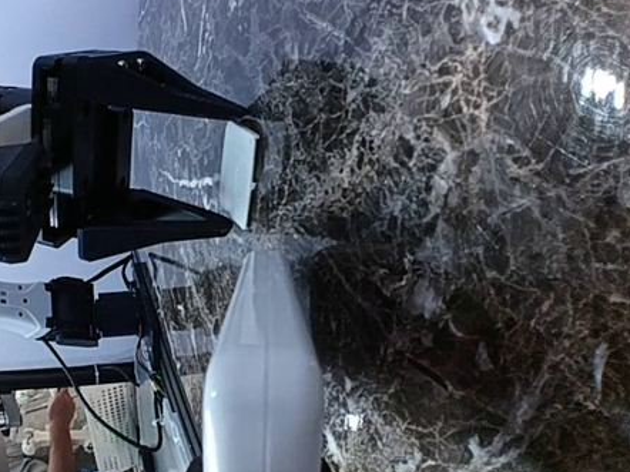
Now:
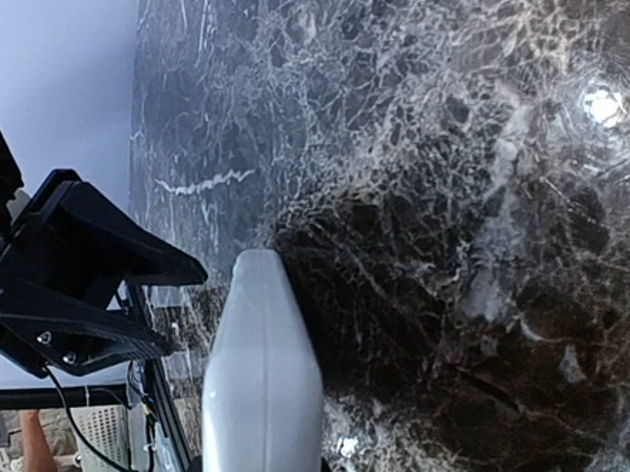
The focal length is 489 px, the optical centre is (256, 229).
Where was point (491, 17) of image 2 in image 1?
[433, 74]
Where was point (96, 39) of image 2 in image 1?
[98, 30]
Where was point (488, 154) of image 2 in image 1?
[427, 187]
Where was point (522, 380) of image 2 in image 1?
[449, 366]
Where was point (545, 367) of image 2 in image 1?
[465, 357]
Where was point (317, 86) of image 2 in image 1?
[299, 108]
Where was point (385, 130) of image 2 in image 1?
[352, 156]
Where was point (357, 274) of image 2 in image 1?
[331, 273]
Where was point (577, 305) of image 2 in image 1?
[487, 312]
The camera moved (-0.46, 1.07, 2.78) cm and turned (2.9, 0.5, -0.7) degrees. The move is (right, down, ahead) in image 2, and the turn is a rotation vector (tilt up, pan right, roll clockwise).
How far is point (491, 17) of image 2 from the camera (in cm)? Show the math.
Same point in image 1: (433, 74)
Lens distortion: too large to triangulate
Depth ~ 8.4 cm
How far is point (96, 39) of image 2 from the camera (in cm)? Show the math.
Same point in image 1: (98, 30)
Lens distortion: too large to triangulate
Depth ~ 67.4 cm
